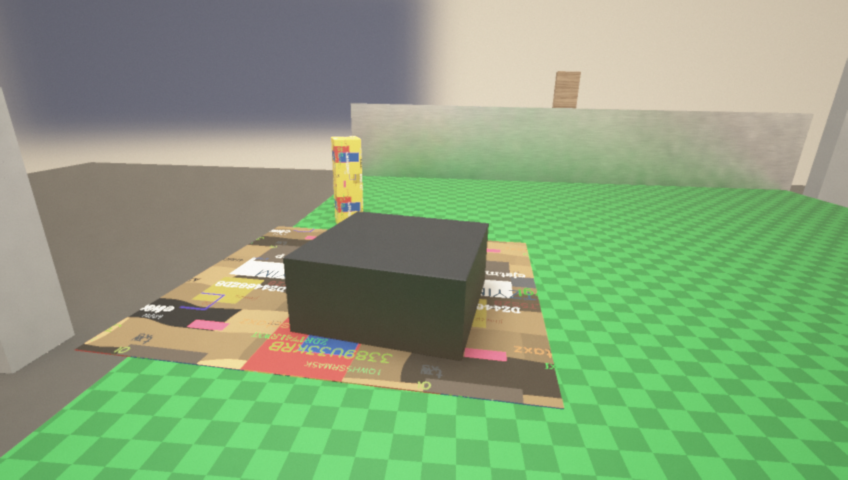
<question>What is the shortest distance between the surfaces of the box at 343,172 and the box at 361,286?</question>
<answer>18.2 cm</answer>
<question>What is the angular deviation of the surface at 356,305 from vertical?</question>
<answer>0 deg</answer>
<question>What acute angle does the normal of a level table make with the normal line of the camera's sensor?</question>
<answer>71 deg</answer>
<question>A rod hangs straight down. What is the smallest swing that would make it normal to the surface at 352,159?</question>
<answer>90 deg</answer>
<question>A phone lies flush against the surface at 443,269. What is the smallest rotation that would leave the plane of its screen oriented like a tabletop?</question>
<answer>0 deg</answer>
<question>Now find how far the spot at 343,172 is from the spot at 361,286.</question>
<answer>36.6 cm</answer>
